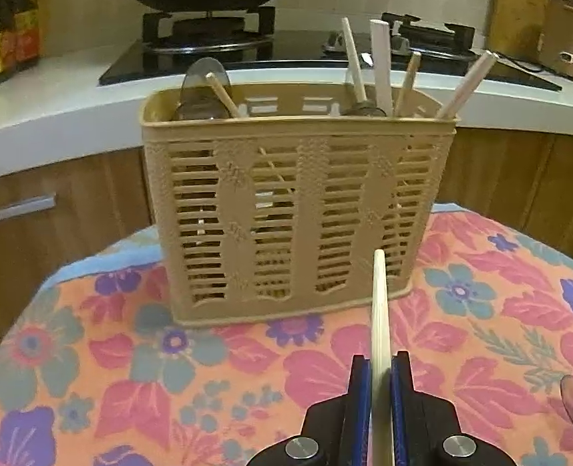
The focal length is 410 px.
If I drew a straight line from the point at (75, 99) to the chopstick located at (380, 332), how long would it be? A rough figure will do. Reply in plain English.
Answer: The point at (75, 99) and the chopstick located at (380, 332) are 42 cm apart.
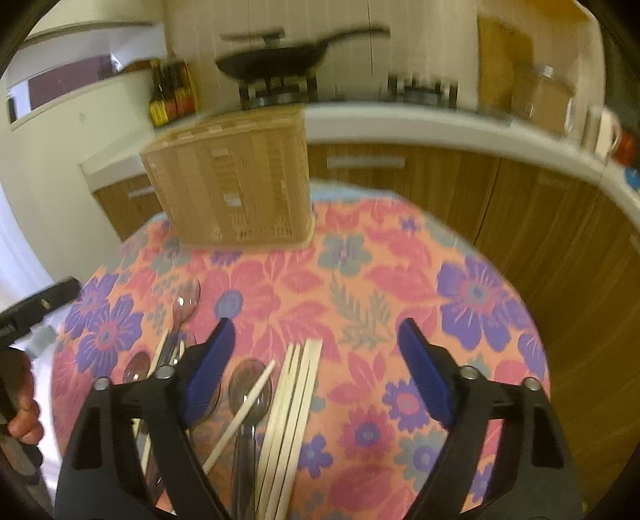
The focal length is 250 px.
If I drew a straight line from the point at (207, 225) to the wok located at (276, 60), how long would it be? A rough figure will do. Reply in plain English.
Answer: The point at (207, 225) and the wok located at (276, 60) are 46 cm apart.
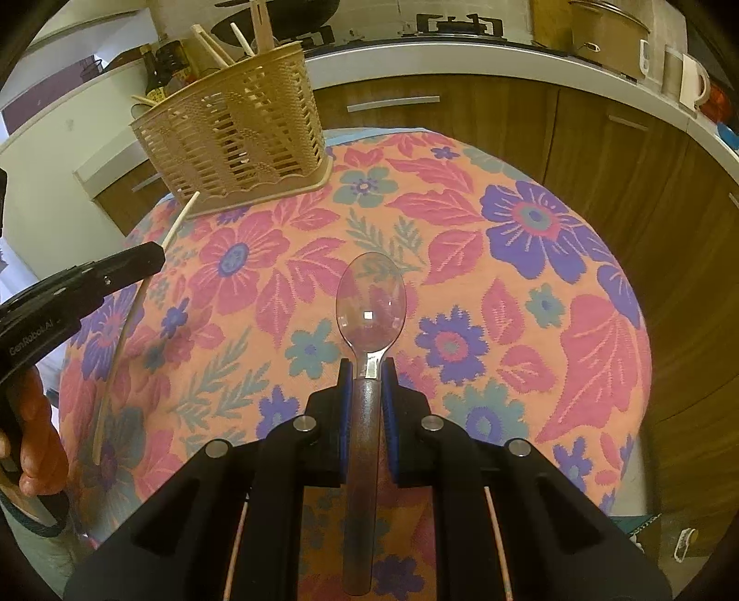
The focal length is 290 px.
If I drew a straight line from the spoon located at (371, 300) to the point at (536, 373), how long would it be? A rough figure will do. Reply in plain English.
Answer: The spoon located at (371, 300) and the point at (536, 373) are 10 cm apart.
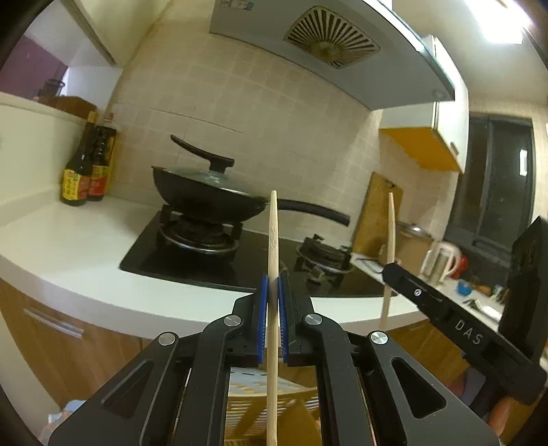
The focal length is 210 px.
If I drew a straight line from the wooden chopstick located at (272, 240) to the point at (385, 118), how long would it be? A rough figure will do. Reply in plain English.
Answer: The wooden chopstick located at (272, 240) and the point at (385, 118) are 117 cm apart.
